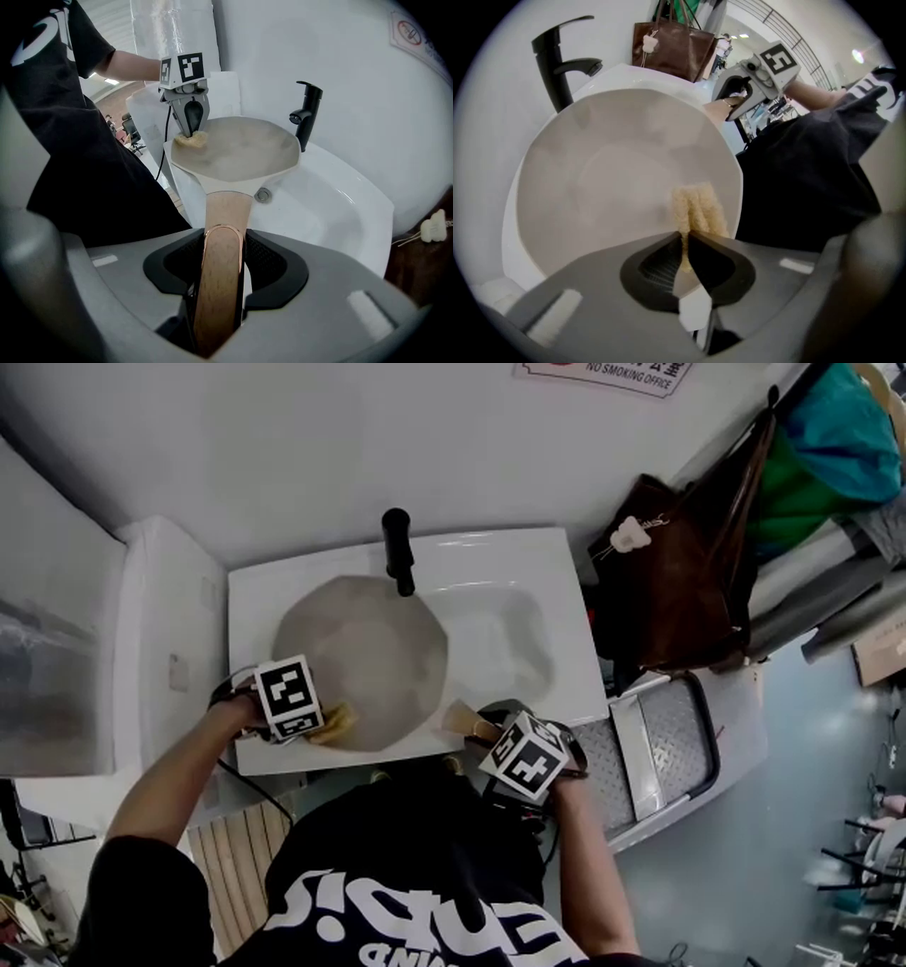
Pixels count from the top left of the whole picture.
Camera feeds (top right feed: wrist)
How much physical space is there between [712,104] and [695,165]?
133mm

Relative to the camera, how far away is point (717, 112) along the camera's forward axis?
186 millimetres

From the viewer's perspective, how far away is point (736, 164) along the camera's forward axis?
0.149 meters

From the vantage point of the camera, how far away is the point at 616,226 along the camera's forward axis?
0.164m

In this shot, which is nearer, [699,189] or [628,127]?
[699,189]

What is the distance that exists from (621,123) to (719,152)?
0.195 metres

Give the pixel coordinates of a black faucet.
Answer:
(559, 61)

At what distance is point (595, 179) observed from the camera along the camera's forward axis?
0.545 feet

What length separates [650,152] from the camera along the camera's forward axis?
0.677 ft

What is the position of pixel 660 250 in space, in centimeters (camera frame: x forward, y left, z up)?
(7.0, 1.4, -5.0)

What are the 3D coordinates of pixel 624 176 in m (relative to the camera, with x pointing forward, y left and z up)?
(0.184, 0.104, 0.009)

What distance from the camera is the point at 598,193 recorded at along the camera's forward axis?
0.164m

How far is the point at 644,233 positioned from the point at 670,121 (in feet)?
0.700

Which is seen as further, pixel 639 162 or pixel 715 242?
pixel 639 162

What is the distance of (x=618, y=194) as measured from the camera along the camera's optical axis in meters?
0.175

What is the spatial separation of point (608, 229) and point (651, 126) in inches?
8.25

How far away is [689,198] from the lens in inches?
4.36

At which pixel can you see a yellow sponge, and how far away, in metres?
(697, 209), 0.110 metres
